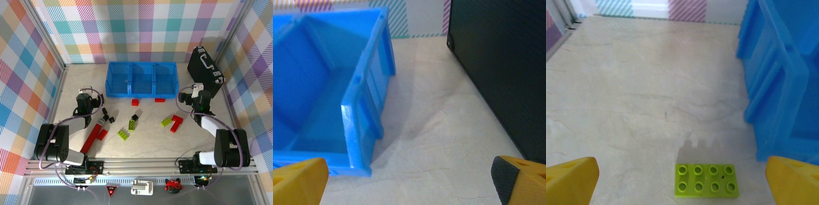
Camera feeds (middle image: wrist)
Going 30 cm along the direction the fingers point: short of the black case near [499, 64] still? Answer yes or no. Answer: no
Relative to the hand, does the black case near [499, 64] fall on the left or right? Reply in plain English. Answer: In this image, the black case near [499, 64] sits on the gripper's right.
